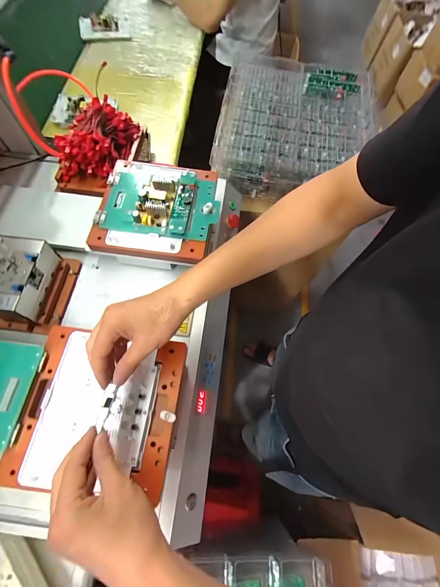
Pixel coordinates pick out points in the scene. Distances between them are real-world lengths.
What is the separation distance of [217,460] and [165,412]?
848 millimetres

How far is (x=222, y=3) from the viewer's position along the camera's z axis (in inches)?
42.75

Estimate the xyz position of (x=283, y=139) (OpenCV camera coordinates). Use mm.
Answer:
(153, -370, 664)

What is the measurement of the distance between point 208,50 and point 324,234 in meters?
1.519

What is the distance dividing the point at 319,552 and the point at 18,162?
143.7 centimetres

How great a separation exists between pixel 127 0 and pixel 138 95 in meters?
0.551

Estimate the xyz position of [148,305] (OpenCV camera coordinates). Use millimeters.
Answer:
(-83, 14, 323)

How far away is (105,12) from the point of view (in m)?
1.018

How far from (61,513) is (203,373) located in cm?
26.1

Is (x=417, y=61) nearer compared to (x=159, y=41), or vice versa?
(x=159, y=41)

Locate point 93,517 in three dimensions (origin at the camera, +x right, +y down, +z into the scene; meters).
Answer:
(-0.107, 0.191, 0.235)

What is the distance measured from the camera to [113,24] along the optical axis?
1.025 metres

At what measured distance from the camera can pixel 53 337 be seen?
0.393 metres

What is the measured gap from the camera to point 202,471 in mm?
415

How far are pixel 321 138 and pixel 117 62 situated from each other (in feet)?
2.573

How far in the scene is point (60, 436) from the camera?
343 mm

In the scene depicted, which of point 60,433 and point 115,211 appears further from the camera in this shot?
point 115,211

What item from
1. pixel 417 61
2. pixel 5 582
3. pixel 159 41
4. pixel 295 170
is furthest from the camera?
pixel 417 61

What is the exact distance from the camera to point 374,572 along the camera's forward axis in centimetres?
93.2

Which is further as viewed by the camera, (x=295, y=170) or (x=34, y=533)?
(x=295, y=170)

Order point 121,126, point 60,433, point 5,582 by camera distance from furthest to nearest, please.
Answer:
point 121,126
point 5,582
point 60,433

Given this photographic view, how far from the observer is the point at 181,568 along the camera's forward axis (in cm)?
23.2

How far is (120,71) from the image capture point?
941 mm
